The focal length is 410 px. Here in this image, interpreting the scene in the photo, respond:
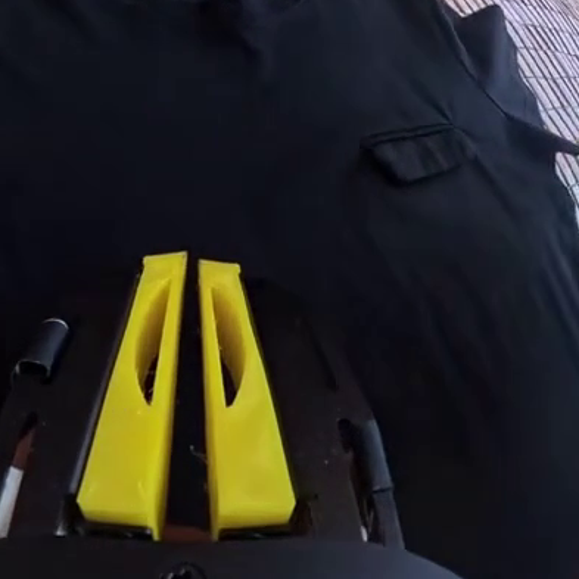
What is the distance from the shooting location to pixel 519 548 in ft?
0.85

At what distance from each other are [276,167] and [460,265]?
14.4 cm

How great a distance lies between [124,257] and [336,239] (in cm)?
12.1

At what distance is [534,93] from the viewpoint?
405 millimetres

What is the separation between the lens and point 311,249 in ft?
0.78

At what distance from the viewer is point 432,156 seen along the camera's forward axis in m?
0.29

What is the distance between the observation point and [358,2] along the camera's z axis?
0.31 meters

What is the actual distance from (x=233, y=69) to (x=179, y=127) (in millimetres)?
60

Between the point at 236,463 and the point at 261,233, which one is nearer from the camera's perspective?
the point at 236,463

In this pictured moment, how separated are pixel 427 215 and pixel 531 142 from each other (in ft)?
0.59

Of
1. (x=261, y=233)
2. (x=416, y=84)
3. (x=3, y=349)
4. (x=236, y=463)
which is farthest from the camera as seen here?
(x=416, y=84)

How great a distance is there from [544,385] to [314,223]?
0.23 metres

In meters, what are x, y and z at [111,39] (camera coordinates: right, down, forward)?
(-0.105, -0.157, 0.212)

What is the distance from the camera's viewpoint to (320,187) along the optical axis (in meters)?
0.25

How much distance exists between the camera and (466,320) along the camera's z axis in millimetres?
272

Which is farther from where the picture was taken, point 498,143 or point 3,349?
point 498,143

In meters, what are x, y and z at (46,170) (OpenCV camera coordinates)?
(-0.124, -0.062, 0.183)

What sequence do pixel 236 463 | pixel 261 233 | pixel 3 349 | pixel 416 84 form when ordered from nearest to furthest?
pixel 236 463, pixel 3 349, pixel 261 233, pixel 416 84

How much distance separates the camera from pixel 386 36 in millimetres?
312

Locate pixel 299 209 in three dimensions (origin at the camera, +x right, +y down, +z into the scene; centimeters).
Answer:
(0.7, -4.6, 23.9)

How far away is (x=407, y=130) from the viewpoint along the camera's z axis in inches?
11.33

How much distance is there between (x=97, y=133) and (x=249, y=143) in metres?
0.09

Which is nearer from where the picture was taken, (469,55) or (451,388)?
(451,388)
